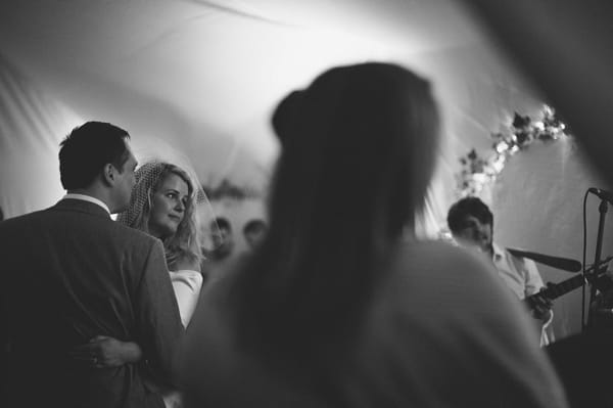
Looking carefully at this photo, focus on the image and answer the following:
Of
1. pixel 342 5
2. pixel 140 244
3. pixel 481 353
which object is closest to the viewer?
pixel 481 353

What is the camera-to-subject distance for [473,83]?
12.4 ft

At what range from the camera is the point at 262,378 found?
59 centimetres

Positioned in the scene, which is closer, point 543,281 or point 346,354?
point 346,354

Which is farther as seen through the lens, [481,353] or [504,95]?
[504,95]

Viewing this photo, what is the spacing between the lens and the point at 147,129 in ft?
14.0

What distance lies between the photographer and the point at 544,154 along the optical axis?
359 cm

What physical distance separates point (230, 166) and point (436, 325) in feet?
13.9

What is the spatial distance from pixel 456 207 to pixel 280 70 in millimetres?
1627

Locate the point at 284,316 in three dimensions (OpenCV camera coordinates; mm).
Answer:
(-21, 109, 583)

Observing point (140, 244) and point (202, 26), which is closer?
point (140, 244)

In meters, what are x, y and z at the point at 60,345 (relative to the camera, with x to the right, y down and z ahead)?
(-0.56, 0.32, 1.36)

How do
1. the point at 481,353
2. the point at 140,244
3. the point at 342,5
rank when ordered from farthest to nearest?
the point at 342,5 > the point at 140,244 > the point at 481,353

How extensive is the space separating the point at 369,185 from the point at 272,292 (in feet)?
0.46

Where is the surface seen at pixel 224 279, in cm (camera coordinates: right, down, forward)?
(-9, 8, 67)

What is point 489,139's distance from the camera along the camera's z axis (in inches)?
150

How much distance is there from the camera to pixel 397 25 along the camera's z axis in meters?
3.50

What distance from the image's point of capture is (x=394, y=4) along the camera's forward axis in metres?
3.30

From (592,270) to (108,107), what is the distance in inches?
125

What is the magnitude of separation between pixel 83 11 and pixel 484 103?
2481mm

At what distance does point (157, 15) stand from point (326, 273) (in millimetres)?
3360

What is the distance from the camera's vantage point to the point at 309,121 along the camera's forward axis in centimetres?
61

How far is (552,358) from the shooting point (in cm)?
111
